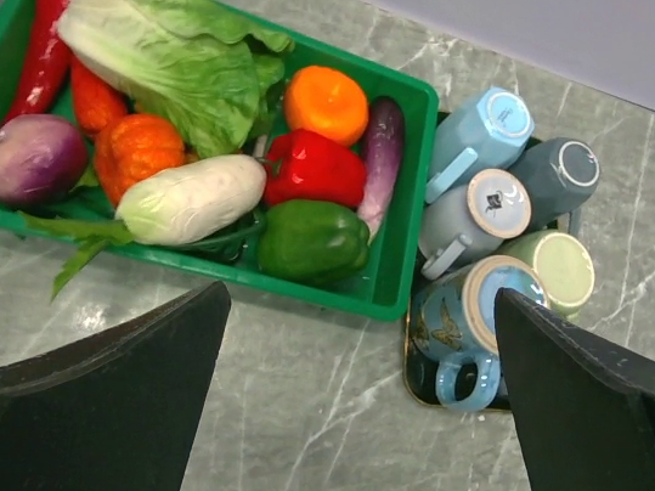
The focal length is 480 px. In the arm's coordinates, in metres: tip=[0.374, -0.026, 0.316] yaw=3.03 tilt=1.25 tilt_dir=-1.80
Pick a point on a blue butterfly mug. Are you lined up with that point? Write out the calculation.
Blue butterfly mug: pixel (470, 309)
Spot straight below the gripper: (249, 366)
Gap right in the image ~ 0.149 m
Gap up in the image ~ 0.042 m
Image right, in the arm's axes = (cos(yaw), sin(yaw)) = (cos(3.03), sin(3.03)) = (-0.994, 0.111)
Image up, in the arm's axes = (-sin(yaw), cos(yaw)) = (-0.111, -0.994)
Move = gap right * image right + gap up * image up = 0.149 * (-0.994, 0.111) + 0.042 * (-0.111, -0.994) = (-0.153, -0.025) m
New position = tip + move = (0.374, -0.026) + (-0.153, -0.025) = (0.221, -0.051) m
Length of the move = sqrt((-0.153)**2 + (-0.025)**2) = 0.155 m
Lined up (within 0.02 m)? 0.155 >= 0.02, so no
